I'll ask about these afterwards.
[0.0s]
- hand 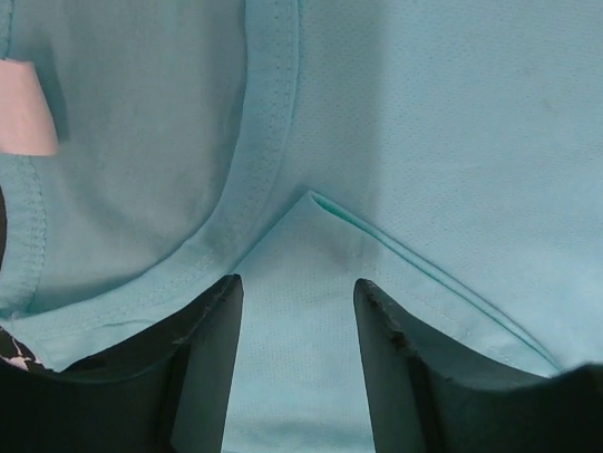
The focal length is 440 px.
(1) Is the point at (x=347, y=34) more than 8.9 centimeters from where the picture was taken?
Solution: yes
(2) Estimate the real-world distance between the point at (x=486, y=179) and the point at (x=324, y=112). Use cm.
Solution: 5.9 centimeters
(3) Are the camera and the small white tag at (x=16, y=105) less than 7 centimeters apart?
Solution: no
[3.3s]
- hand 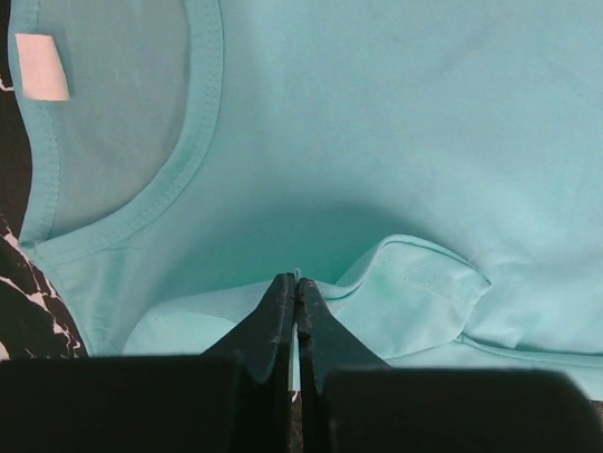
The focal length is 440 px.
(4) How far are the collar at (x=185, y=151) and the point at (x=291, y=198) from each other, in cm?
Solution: 5.6 centimeters
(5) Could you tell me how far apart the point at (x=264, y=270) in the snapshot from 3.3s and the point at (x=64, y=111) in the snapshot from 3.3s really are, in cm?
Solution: 12.2 centimeters
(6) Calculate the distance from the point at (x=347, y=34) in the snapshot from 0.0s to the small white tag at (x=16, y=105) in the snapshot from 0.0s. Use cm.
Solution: 9.1 centimeters
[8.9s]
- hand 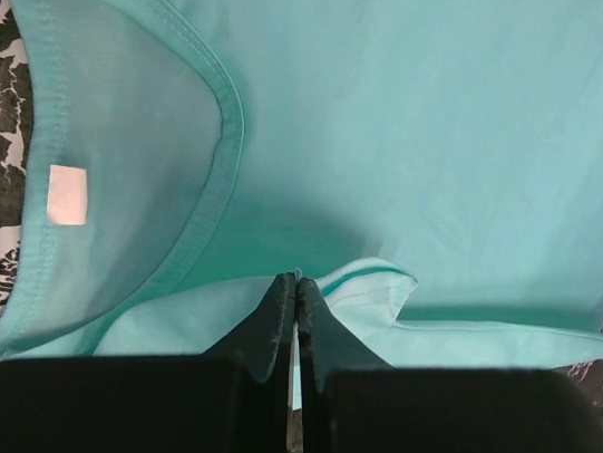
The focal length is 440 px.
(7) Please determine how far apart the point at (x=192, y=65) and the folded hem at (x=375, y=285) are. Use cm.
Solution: 15.7 centimeters
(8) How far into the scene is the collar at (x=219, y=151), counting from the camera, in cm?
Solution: 22.2 centimeters
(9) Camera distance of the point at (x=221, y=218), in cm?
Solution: 23.4 centimeters
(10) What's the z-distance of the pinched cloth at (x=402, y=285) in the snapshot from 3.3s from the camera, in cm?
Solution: 23.2 centimeters
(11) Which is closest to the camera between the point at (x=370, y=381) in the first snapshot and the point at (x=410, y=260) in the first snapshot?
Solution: the point at (x=370, y=381) in the first snapshot
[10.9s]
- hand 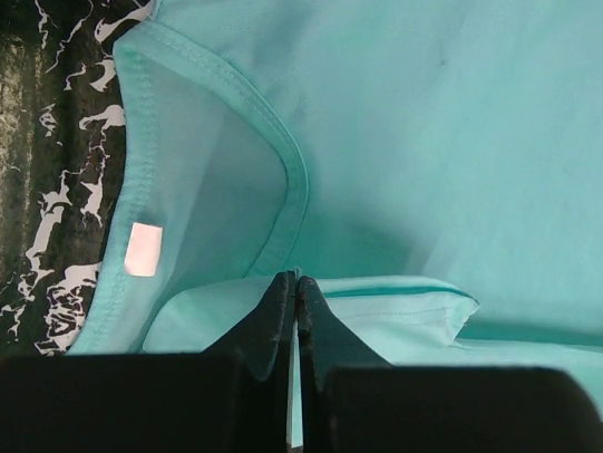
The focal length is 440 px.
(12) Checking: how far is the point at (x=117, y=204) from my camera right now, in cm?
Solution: 20.5 centimeters
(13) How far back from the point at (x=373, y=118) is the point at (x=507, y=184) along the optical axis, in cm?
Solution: 5.2 centimeters
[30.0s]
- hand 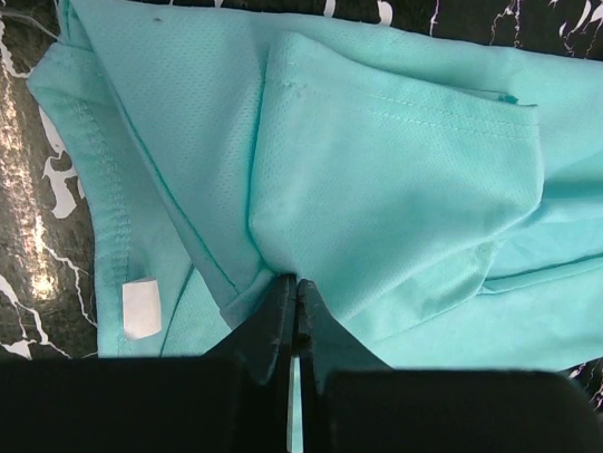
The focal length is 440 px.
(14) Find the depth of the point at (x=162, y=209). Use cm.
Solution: 16.9 centimeters
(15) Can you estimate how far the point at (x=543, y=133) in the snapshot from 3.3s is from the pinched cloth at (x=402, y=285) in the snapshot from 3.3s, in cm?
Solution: 10.3 centimeters
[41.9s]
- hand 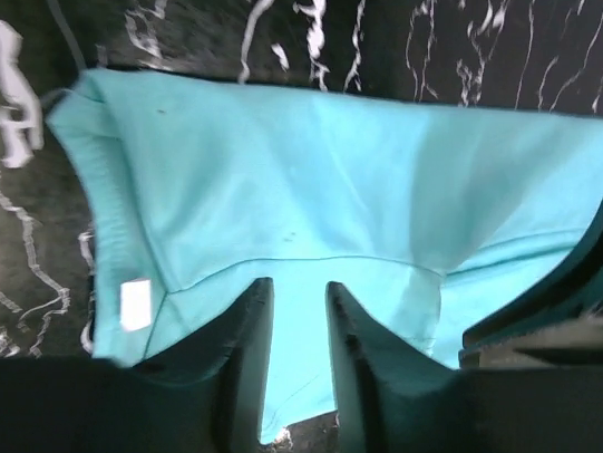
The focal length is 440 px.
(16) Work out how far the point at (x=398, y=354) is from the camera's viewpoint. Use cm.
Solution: 8.3 centimeters
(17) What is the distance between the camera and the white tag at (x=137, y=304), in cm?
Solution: 20.9 centimeters
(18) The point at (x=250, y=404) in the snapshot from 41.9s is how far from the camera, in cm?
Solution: 9.3 centimeters
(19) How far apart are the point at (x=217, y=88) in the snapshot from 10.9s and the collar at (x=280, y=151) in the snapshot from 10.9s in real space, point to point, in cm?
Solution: 4.3 centimeters
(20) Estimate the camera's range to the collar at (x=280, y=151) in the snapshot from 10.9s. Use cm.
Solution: 22.2 centimeters
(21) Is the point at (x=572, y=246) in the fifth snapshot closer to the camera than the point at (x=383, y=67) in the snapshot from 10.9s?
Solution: no
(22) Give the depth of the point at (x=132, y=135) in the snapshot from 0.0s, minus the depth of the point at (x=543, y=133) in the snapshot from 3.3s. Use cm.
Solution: -8.0 centimeters
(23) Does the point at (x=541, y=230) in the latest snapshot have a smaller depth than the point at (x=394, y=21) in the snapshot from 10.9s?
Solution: no
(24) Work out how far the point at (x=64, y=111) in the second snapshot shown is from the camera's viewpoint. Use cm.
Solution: 19.8 centimeters
